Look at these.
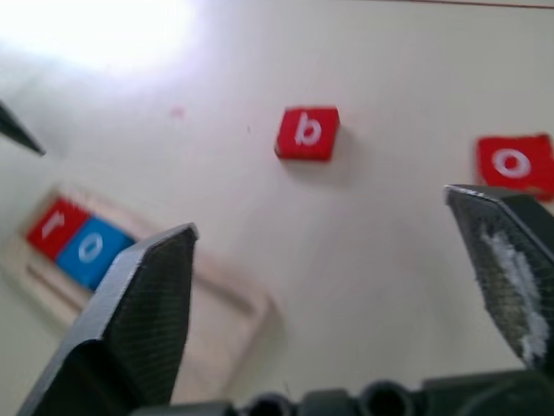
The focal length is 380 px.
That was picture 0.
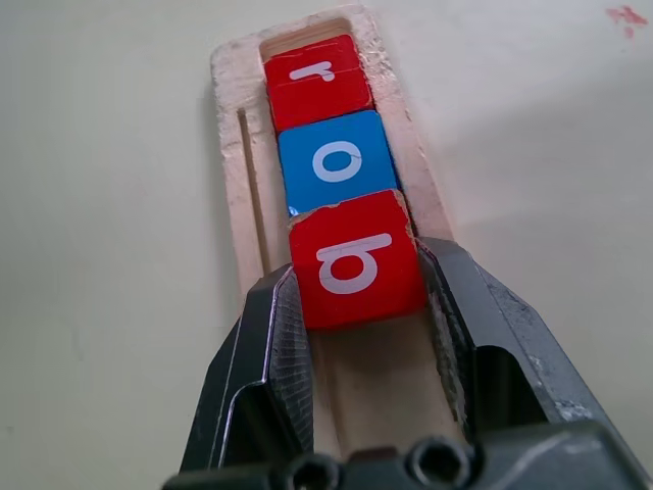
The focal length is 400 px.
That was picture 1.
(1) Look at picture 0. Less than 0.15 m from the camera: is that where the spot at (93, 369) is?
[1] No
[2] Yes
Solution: 2
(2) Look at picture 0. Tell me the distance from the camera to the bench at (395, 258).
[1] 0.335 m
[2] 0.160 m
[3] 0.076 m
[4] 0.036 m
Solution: 2
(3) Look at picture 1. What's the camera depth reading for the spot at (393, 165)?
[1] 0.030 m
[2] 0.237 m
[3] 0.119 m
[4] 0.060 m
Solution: 3
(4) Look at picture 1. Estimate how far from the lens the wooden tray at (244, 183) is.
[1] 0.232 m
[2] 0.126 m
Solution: 2
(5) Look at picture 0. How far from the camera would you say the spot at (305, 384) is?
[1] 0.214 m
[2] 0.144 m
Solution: 2
